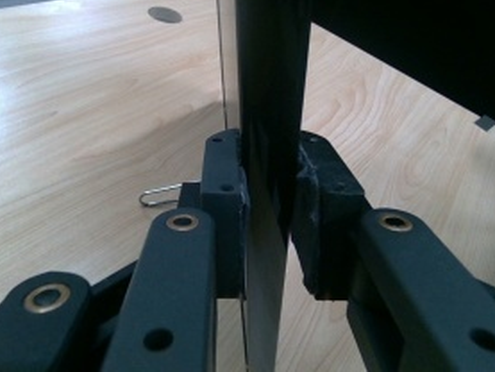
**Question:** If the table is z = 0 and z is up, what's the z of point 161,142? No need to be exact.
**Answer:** 0 centimeters

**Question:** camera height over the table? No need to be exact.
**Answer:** 24 centimeters

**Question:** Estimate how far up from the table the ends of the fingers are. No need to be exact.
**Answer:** 17 centimeters

